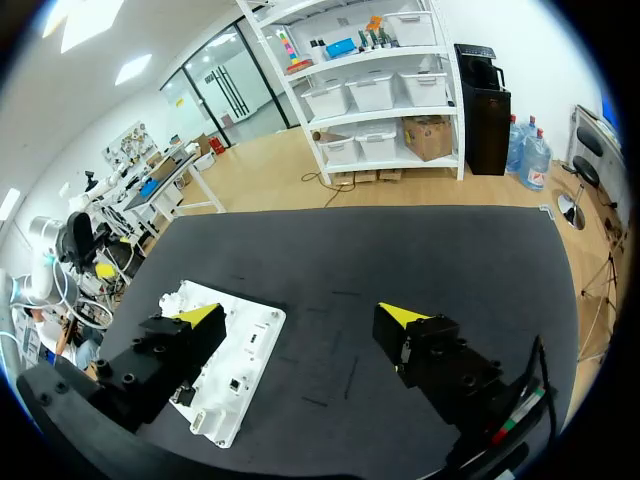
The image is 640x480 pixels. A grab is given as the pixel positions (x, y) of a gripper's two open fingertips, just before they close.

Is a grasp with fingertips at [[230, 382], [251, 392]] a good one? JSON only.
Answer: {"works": true}

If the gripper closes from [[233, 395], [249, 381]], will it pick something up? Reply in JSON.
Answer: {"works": true}

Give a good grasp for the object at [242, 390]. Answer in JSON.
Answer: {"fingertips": [[226, 375], [259, 395]]}

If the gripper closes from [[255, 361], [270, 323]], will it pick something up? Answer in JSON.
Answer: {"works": true}

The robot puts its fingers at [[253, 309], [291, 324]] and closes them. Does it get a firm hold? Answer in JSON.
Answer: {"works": false, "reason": "misses"}

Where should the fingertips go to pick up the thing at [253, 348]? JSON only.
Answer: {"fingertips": [[241, 336], [283, 346]]}

